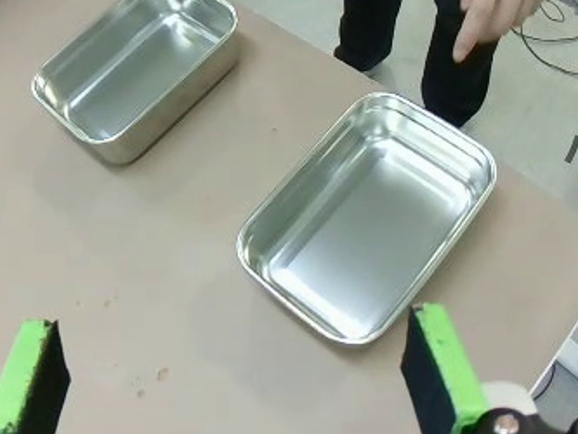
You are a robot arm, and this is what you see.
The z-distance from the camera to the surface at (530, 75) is 160.0cm.
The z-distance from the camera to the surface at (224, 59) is 55.9cm.
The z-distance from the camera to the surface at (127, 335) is 48.4cm.
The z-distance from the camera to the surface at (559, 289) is 46.4cm.
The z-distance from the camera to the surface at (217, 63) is 55.0cm.
